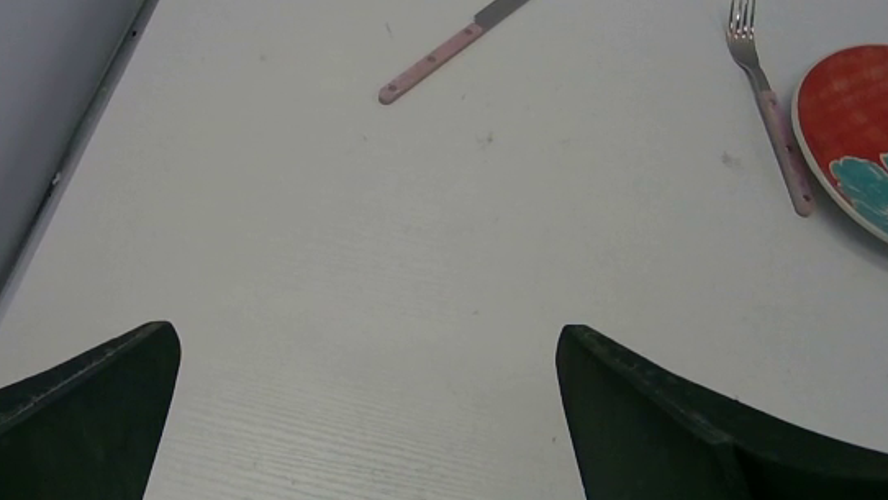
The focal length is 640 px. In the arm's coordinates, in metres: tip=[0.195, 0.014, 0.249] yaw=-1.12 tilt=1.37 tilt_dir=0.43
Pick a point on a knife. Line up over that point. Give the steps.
Knife: pixel (467, 35)
Spot straight below the gripper: (347, 492)
Offset right in the picture ~ 0.088 m
Offset up in the picture ~ 0.363 m
Picture right, in the arm's axes = (cos(yaw), sin(yaw)) = (cos(-1.12), sin(-1.12)) = (0.436, -0.900)
Picture up, in the arm's axes = (-sin(yaw), cos(yaw)) = (0.900, 0.436)
Move = offset right * picture right + offset up * picture up = 0.088 * (0.436, -0.900) + 0.363 * (0.900, 0.436) = (0.365, 0.079) m
Target = tip + move = (0.195, 0.014) + (0.365, 0.079) = (0.560, 0.093) m
Length of the move = sqrt(0.365**2 + 0.079**2) = 0.373 m
Already lined up (within 0.02 m)? 0.373 >= 0.02, so no
